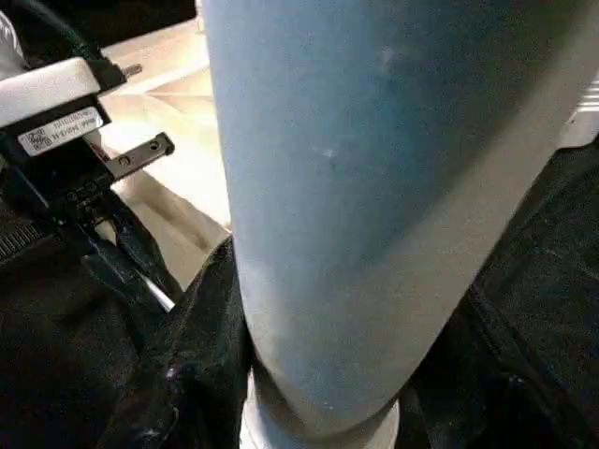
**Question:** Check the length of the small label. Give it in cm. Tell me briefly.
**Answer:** 3.5 cm end to end.

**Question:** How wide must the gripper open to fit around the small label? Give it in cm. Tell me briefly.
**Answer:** I'd put it at 1.0 cm.

